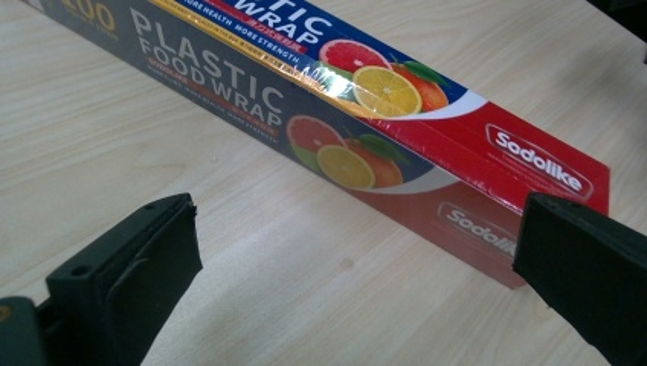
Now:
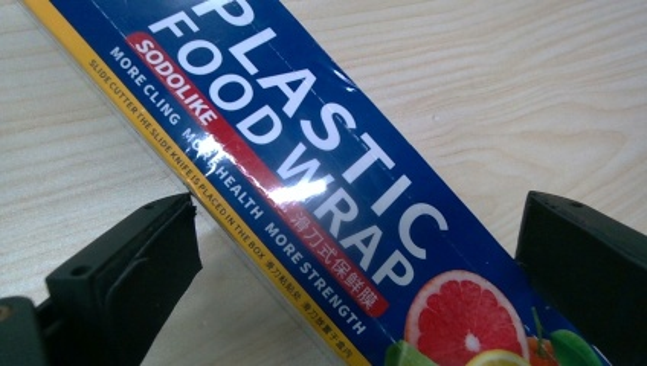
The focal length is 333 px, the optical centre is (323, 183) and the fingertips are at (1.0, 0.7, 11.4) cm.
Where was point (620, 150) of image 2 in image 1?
[458, 38]
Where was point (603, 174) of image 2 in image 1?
[452, 51]
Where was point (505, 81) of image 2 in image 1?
[372, 13]
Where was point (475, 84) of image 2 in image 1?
[353, 16]
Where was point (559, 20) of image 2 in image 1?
out of view
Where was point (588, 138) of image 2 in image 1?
[436, 34]
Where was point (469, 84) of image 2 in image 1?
[349, 17]
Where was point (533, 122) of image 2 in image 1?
[398, 31]
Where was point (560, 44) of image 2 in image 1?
out of view
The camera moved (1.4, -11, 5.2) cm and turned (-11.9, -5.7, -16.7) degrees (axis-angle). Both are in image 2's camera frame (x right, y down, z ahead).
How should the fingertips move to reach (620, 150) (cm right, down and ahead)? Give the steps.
In image 1: (458, 38)
Lens distortion: small
With the camera's turn undone = (458, 38) rotated by (11.9, 5.7, 16.7) degrees = (570, -3)
Parallax in y = -3 - 150 = -153 px
Pixels from centre = -3 - 183 = -186 px
Depth = (focal length × move down - pixels from centre × move ahead) / parallax = (333 × (-11) - (-186) × 5.2) / (-153) = (-3663 - (-967.2)) / (-153) = -2695.8 / (-153) = 17.6 cm
Right of the camera ≈ 15.9 cm
Down from the camera ≈ -1.8 cm
Offset = (right, down, depth) - fingertips = (15.9, -1.8, 17.6) - (1.0, 0.7, 11.4) = (14.9, -2.5, 6.2) cm
If I closed now, would that point be between the fingertips? no
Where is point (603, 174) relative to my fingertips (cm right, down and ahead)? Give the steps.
In image 1: (452, 51)
Lens distortion: small
With the camera's turn undone = (452, 51) rotated by (11.9, 5.7, 16.7) degrees = (557, 11)
Parallax in y = 11 - 174 = -163 px
Pixels from centre = 11 - 183 = -172 px
Depth = (focal length × move down - pixels from centre × move ahead) / parallax = (333 × (-11) - (-172) × 5.2) / (-163) = (-3663 - (-894.4)) / (-163) = -2768.6 / (-163) = 17.0 cm
Right of the camera ≈ 14.5 cm
Down from the camera ≈ -0.4 cm
Offset = (right, down, depth) - fingertips = (14.5, -0.4, 17.0) - (1.0, 0.7, 11.4) = (13.5, -1.1, 5.6) cm
If I closed now, would that point be between the fingertips? no
